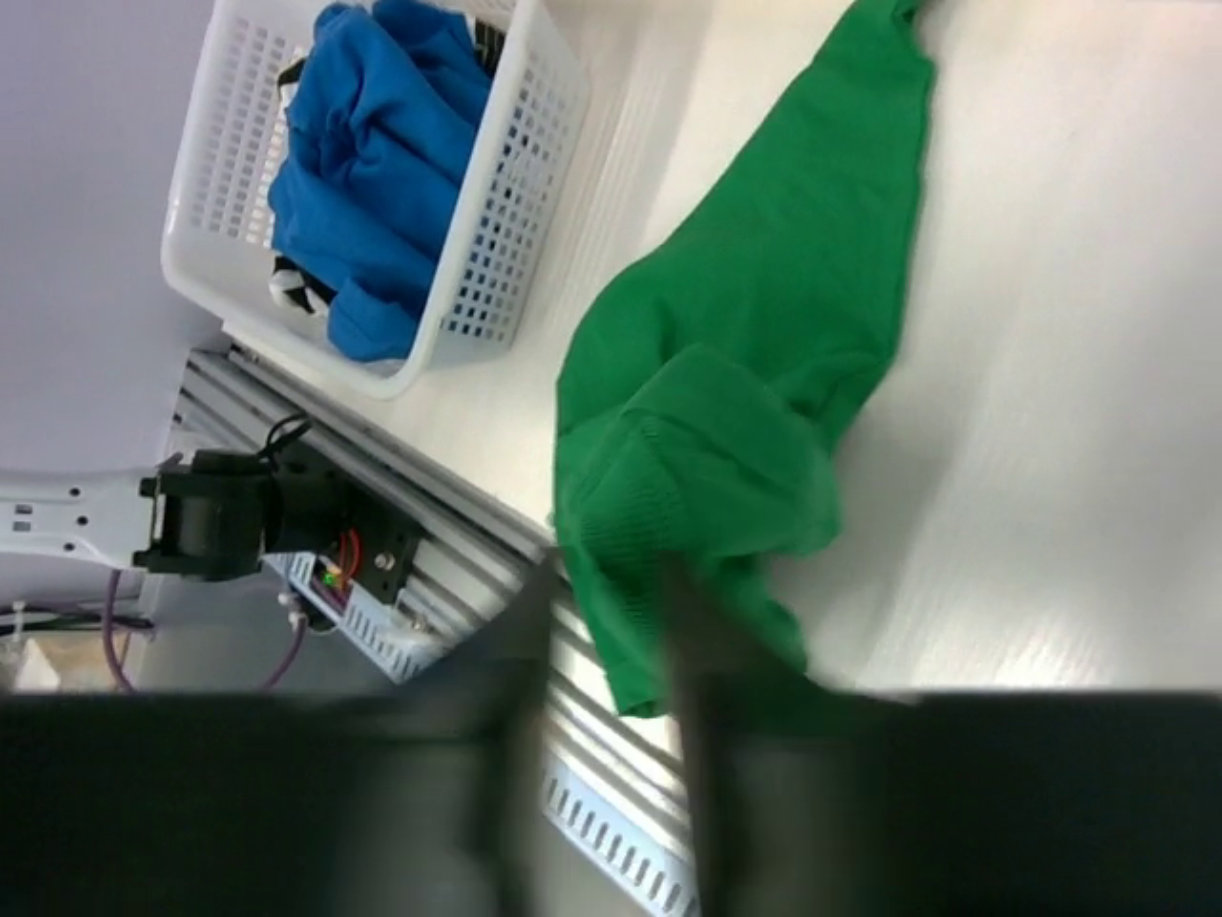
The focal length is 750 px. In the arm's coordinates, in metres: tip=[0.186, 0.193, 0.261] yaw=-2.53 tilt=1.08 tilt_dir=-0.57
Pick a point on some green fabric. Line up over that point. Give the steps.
Green fabric: at (799, 239)
Where the gripper would land: (925, 543)
Error right in the picture ≈ -0.046 m
Error up in the picture ≈ 0.151 m
Picture right, in the arm's axes = (cos(yaw), sin(yaw)) = (cos(-2.53), sin(-2.53)) = (-0.819, -0.574)
Picture up, in the arm's axes = (-sin(yaw), cos(yaw)) = (0.574, -0.819)
Move = error right × picture right + error up × picture up = -0.046 × (-0.819, -0.574) + 0.151 × (0.574, -0.819) = (0.124, -0.097) m
Goal = tip + move = (0.186, 0.193) + (0.124, -0.097) = (0.310, 0.096) m
Distance to move = √(0.124² + (-0.097)²) = 0.157 m
Lined up already (within 0.02 m)? 0.157 ≥ 0.02, so no
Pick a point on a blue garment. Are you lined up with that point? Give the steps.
Blue garment: at (392, 90)
Where the gripper would land: (925, 543)
Error right in the picture ≈ -0.255 m
Error up in the picture ≈ 0.263 m
Picture right, in the arm's axes = (cos(yaw), sin(yaw)) = (cos(-2.53), sin(-2.53)) = (-0.819, -0.574)
Picture up, in the arm's axes = (-sin(yaw), cos(yaw)) = (0.574, -0.819)
Move = error right × picture right + error up × picture up = -0.255 × (-0.819, -0.574) + 0.263 × (0.574, -0.819) = (0.360, -0.069) m
Goal = tip + move = (0.186, 0.193) + (0.360, -0.069) = (0.546, 0.124) m
Distance to move = √(0.360² + (-0.069)²) = 0.367 m
Lined up (within 0.02 m)? 0.367 ≥ 0.02, so no
